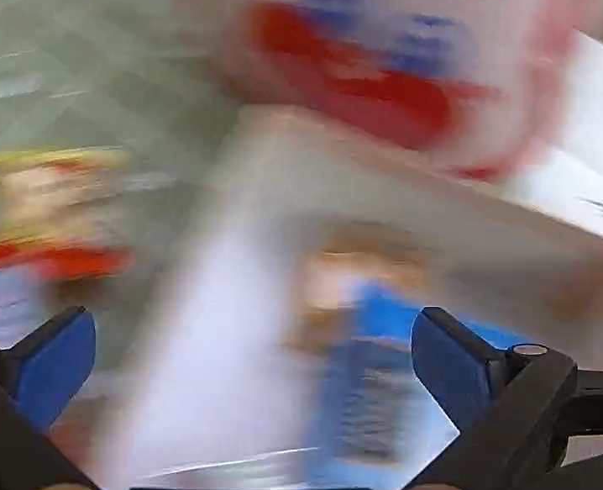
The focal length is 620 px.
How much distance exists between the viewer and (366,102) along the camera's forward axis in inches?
11.43

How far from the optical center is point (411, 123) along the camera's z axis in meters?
0.29

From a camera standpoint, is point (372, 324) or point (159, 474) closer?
point (159, 474)

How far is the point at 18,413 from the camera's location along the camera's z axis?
7.2cm

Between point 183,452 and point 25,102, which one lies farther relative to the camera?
point 25,102

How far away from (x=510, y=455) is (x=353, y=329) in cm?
18.7

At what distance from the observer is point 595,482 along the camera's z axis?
0.195 feet

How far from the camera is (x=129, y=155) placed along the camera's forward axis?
30.5 centimetres

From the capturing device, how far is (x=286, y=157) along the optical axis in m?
0.26

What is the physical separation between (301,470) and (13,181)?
174mm

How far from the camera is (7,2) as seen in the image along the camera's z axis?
0.34 m

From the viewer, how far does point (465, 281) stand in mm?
290

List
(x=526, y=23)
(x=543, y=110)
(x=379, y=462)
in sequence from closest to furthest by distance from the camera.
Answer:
(x=379, y=462) → (x=526, y=23) → (x=543, y=110)

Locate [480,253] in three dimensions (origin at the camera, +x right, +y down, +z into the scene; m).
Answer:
(0.081, 0.005, 0.275)

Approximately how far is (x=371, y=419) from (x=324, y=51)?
0.536 ft

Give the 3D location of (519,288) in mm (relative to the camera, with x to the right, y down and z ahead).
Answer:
(104, 22, 286)

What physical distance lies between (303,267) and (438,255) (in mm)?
62

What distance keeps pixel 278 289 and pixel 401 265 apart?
0.186 feet

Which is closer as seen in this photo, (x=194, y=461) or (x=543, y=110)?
(x=194, y=461)

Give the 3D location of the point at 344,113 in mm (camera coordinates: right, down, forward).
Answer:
(21, -63, 297)

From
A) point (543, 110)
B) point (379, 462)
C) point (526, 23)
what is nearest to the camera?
point (379, 462)

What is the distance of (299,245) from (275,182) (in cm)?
3.6

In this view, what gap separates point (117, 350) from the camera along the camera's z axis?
9.81 inches
